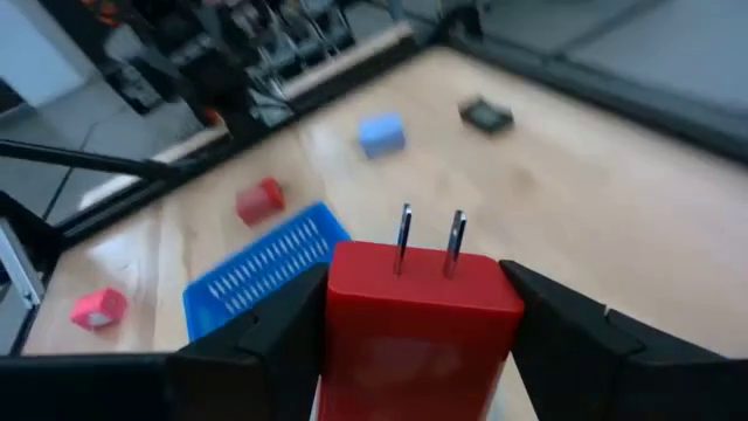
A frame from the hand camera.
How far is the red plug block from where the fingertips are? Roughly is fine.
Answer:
roughly 3 cm
